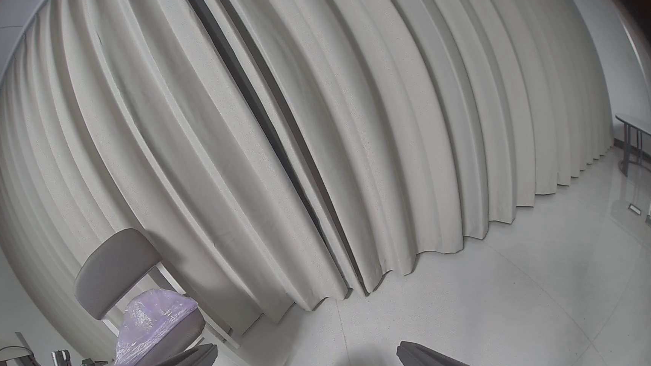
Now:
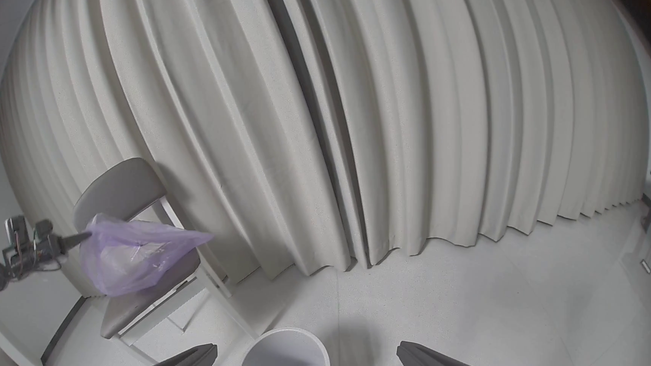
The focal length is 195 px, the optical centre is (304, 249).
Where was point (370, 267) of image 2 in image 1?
[367, 294]
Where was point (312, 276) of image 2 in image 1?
[314, 311]
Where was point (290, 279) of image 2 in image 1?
[294, 318]
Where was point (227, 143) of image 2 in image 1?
[211, 203]
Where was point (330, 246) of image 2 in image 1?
[326, 281]
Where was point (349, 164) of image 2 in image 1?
[327, 204]
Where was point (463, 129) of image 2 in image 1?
[426, 145]
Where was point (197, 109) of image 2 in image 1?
[178, 176]
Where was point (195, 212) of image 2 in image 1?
[190, 272]
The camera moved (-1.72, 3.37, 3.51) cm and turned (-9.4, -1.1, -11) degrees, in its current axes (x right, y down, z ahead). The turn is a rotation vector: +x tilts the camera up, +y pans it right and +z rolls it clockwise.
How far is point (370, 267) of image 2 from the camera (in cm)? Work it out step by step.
Same point in image 1: (367, 294)
Lens distortion: small
Without the rotation = (367, 294) rotated by (9.4, 1.1, 11) degrees = (363, 273)
Parallax in x = 363 - 370 = -7 px, too small to triangulate
Depth ≈ 87.0 cm
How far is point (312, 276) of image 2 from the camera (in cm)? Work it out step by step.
Same point in image 1: (314, 311)
Lens distortion: small
Without the rotation = (314, 311) rotated by (9.4, 1.1, 11) degrees = (309, 279)
Parallax in x = 309 - 312 = -3 px, too small to triangulate
Depth ≈ 94.5 cm
